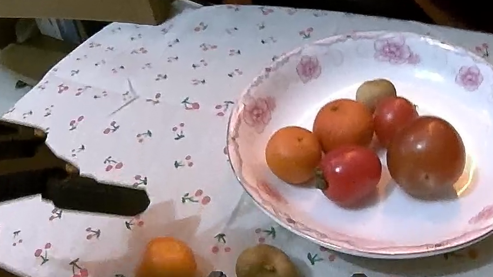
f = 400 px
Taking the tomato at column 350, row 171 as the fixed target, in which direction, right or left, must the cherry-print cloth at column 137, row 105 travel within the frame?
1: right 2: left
1

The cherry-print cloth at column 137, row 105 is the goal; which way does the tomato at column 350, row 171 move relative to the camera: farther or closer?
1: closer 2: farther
2

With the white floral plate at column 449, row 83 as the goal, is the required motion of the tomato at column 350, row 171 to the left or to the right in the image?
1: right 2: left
1

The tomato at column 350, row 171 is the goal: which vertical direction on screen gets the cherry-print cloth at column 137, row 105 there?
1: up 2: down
2

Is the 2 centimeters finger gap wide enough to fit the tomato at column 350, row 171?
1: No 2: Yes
1

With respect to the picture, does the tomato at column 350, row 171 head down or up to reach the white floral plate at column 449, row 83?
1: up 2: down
1

